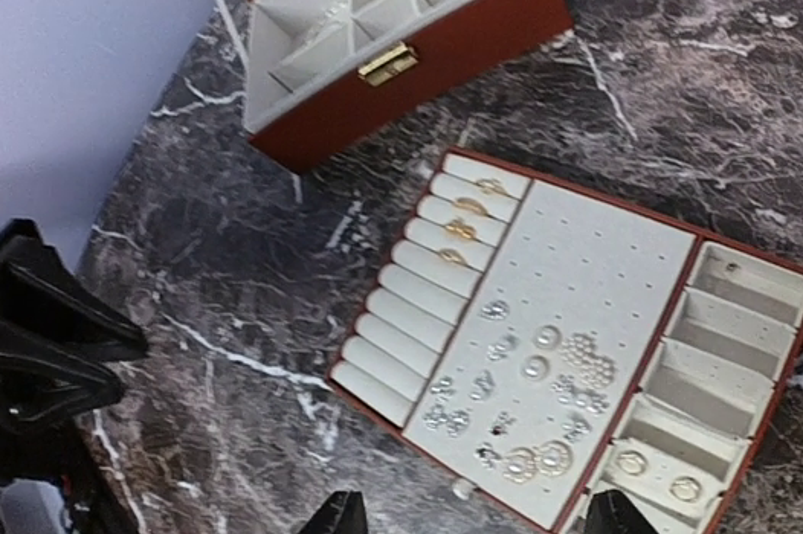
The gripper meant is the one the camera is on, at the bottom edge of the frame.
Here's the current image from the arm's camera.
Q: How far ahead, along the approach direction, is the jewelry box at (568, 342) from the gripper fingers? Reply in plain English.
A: The jewelry box at (568, 342) is 12.7 centimetres ahead.
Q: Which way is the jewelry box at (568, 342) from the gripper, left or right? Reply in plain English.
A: Right!
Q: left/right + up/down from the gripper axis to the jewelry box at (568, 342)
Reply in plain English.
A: Move the gripper 4.1 centimetres to the right and 4.8 centimetres down.
